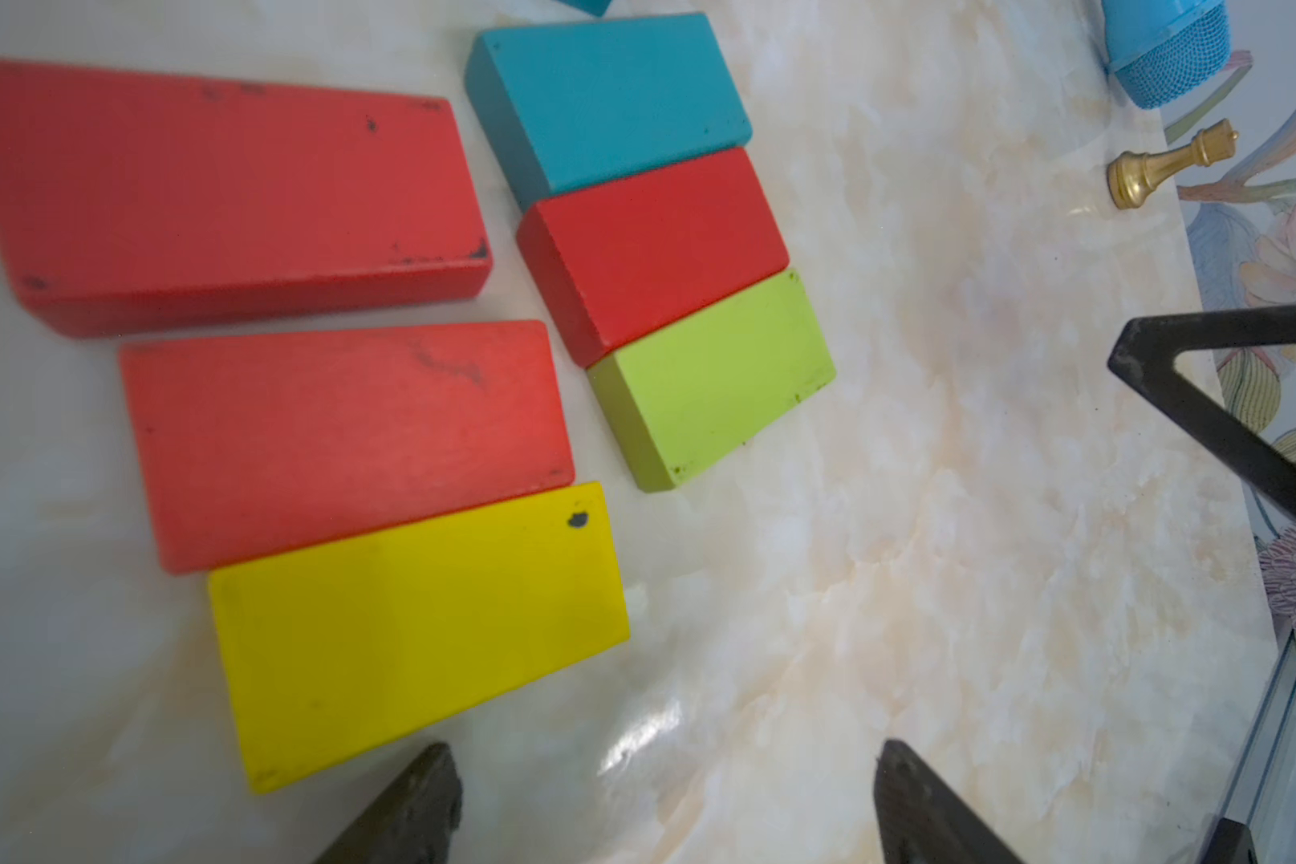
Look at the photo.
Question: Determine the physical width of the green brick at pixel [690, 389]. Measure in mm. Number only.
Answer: 28

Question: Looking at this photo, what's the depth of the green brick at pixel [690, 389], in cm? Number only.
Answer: 11.6

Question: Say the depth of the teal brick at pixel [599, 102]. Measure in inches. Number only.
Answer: 4.3

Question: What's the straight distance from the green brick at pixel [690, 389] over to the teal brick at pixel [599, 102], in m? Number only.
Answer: 0.057

